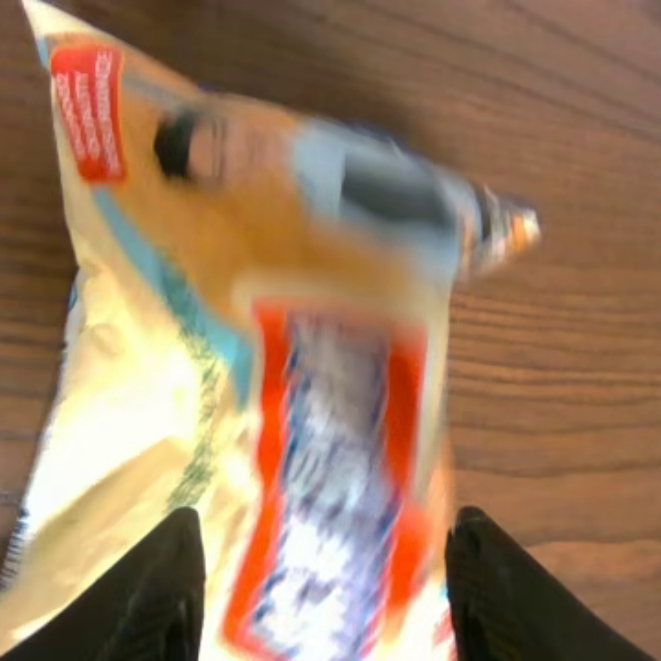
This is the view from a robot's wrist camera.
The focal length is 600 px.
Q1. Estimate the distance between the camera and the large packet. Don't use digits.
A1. One hundred thirty-three millimetres

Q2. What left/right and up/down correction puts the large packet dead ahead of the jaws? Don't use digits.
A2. Nine millimetres to the left, then thirty-two millimetres up

